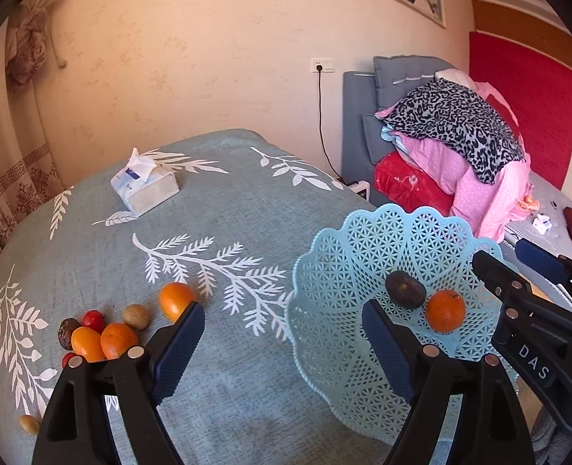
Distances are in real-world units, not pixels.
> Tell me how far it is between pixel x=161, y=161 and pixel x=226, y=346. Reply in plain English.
Somewhere around 44.0 cm.
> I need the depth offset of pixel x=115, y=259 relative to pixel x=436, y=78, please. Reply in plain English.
Just about -98.7 cm.
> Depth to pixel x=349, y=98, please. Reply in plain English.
Estimated at 132.6 cm.
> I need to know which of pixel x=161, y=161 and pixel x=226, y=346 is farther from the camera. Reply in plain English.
Pixel x=161, y=161 sits farther back.
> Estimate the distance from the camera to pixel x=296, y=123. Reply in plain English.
Close to 132.1 cm.
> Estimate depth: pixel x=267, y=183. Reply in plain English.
Close to 37.8 cm.
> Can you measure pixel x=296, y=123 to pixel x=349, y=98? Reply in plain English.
I'd say 41.0 cm.
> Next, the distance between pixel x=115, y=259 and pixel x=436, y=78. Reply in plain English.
They're about 209.5 cm apart.
